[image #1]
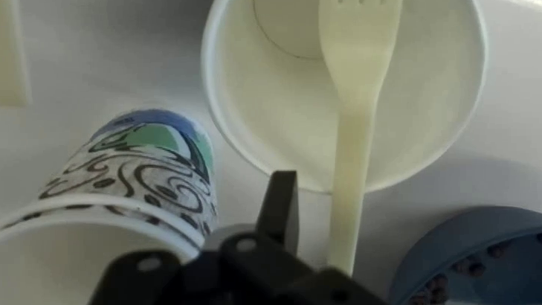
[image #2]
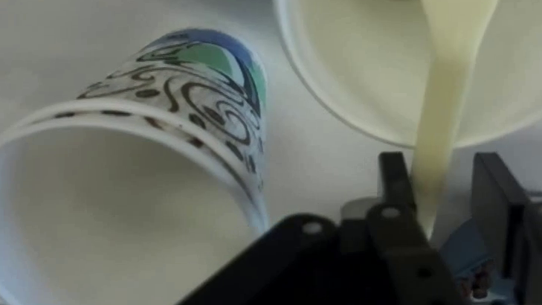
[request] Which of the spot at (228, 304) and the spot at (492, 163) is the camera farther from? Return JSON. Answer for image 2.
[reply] {"answer": "spot at (492, 163)"}
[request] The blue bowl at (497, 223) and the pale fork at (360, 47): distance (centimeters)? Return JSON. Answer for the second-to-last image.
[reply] {"answer_cm": 17.0}
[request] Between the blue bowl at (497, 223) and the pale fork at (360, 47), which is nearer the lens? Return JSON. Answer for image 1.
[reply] {"answer": "pale fork"}
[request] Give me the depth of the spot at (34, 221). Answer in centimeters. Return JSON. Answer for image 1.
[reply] {"answer_cm": 17.4}
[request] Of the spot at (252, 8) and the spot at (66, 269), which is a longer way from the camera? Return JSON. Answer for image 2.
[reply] {"answer": "spot at (252, 8)"}
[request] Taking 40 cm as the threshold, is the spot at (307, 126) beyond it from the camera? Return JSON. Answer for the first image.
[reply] {"answer": false}
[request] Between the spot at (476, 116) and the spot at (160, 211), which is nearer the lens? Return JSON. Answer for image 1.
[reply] {"answer": "spot at (160, 211)"}
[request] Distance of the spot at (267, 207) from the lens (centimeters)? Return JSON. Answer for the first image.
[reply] {"answer_cm": 13.6}
